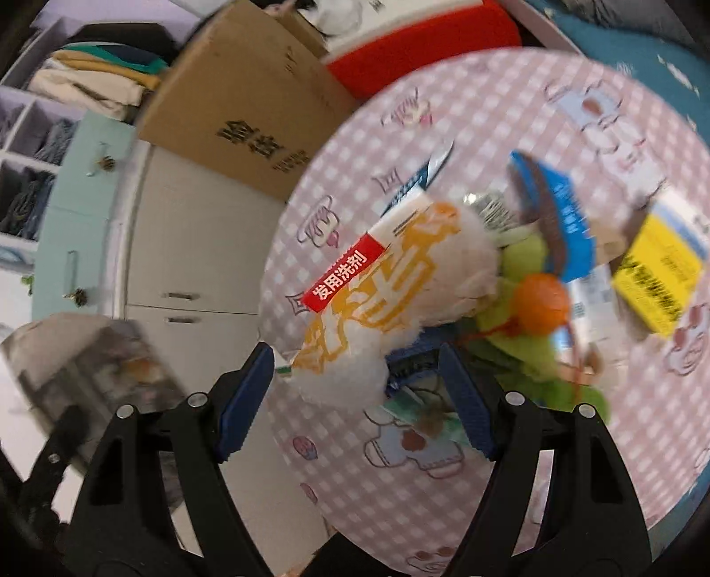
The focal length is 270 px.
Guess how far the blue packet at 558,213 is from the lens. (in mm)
I'd say 123 mm.
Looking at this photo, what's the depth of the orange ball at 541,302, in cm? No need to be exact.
Depth: 11 cm.
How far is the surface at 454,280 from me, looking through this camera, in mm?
Its depth is about 122 mm.
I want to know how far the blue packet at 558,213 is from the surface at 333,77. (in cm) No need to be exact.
About 102 cm apart.
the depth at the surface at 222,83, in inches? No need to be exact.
Estimated at 19 in.
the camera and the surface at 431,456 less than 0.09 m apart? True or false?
false
